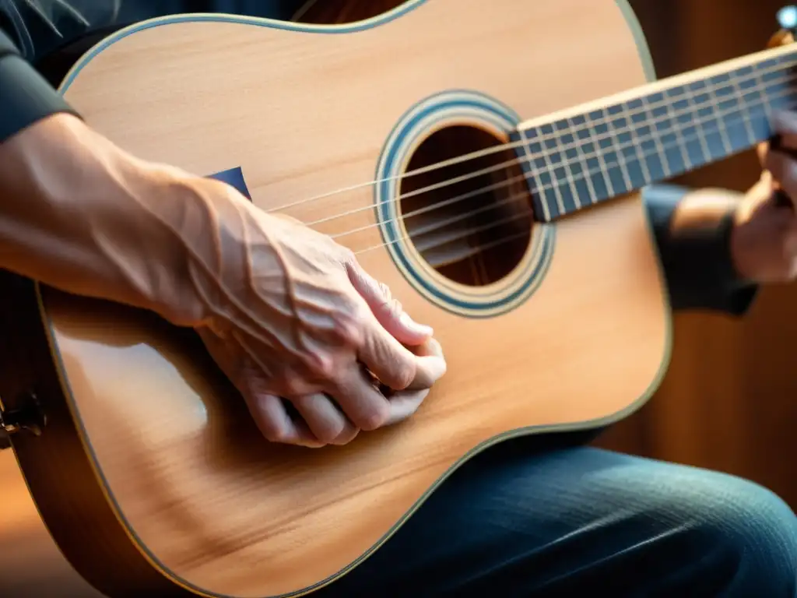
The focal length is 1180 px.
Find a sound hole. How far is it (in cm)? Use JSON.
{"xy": [466, 207], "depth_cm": 75.2}
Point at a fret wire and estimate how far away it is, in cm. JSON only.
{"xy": [584, 166], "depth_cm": 71.6}
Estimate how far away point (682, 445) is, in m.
1.095
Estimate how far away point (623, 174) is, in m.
0.729
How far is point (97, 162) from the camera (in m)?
0.553
